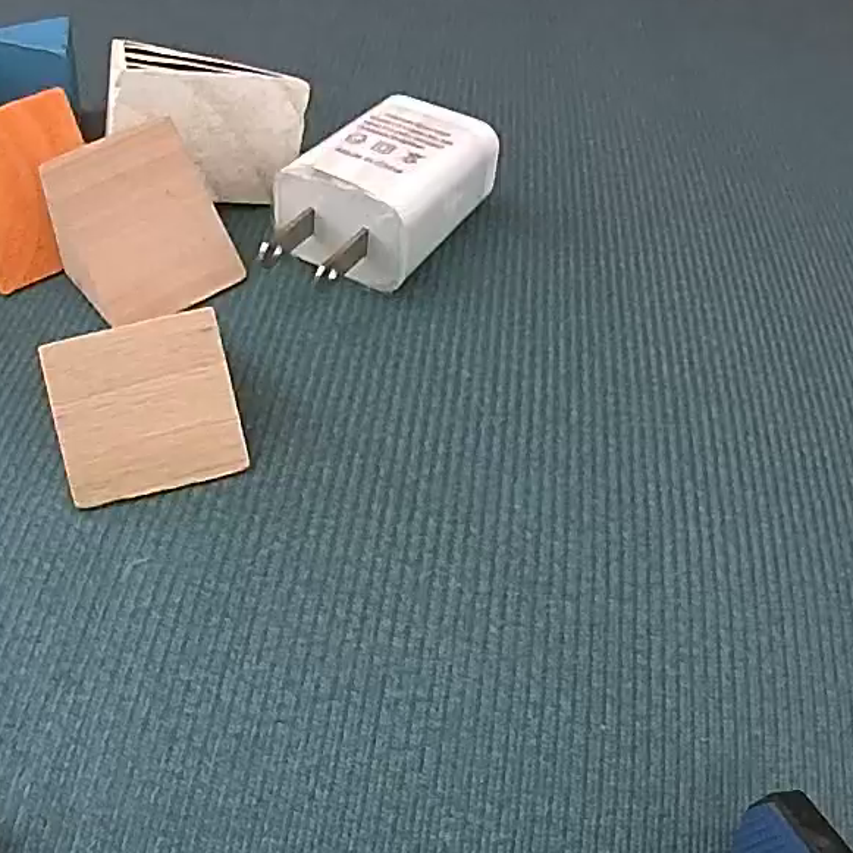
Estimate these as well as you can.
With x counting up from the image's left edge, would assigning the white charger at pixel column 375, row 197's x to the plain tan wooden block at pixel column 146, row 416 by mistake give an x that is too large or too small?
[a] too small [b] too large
b

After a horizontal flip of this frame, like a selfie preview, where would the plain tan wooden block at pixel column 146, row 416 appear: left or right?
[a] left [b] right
b

